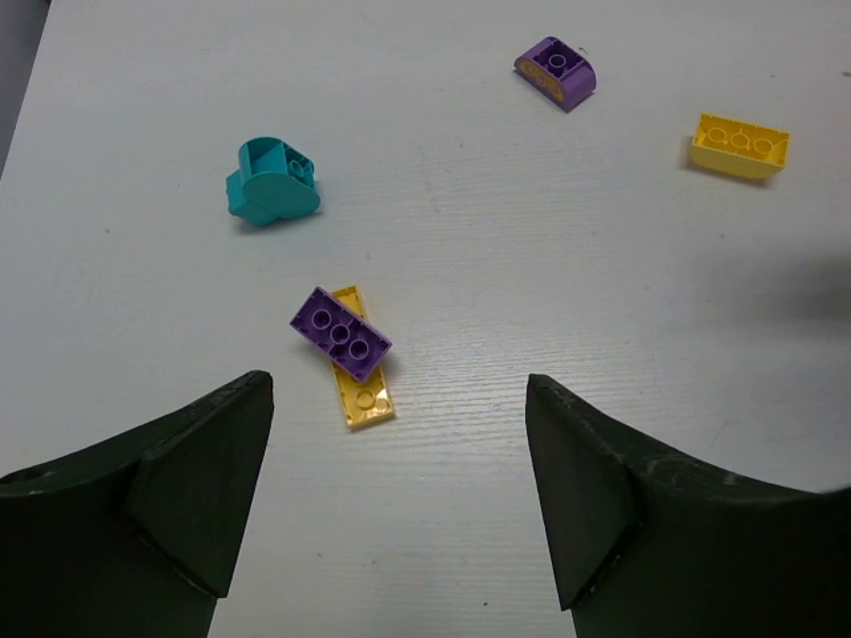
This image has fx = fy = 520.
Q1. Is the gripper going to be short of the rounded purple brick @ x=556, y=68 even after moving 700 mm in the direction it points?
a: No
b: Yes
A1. a

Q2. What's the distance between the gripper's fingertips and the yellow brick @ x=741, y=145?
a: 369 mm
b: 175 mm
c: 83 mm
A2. a

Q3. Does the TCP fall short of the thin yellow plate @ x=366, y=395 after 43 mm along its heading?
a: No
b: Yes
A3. b

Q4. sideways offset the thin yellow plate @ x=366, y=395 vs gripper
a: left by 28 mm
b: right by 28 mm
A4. a

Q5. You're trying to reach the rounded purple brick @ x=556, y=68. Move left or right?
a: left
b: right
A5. b

